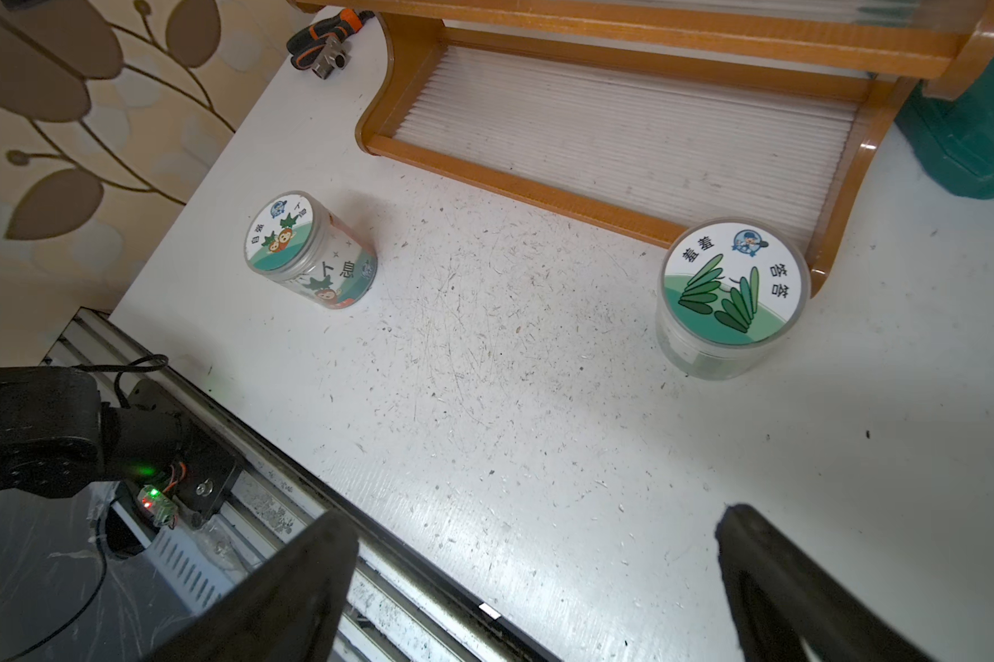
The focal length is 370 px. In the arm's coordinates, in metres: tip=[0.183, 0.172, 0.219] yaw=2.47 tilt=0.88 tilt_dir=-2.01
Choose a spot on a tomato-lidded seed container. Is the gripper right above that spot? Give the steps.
Tomato-lidded seed container: pixel (305, 251)
Going straight down, the gripper lands at: (603, 499)
Error right in the image ≈ -0.247 m
Error up in the image ≈ 0.189 m
Image right, in the arm's axes = (cos(yaw), sin(yaw)) = (cos(2.47), sin(2.47)) = (-0.783, 0.622)
Image up, in the arm's axes = (-sin(yaw), cos(yaw)) = (-0.622, -0.783)
Move = error right * image right + error up * image up = -0.247 * (-0.783, 0.622) + 0.189 * (-0.622, -0.783) = (0.076, -0.302) m
New position = tip + move = (0.183, 0.172) + (0.076, -0.302) = (0.259, -0.130) m
Distance to move = sqrt(0.076^2 + (-0.302)^2) = 0.311 m
Lined up (within 0.02 m)? 0.311 >= 0.02, so no
